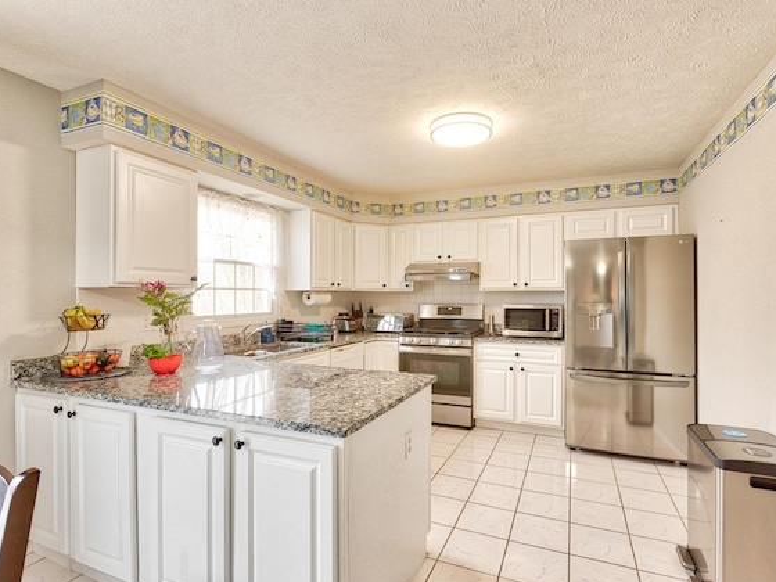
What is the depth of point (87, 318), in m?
2.12
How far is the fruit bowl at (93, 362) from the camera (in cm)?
202.9
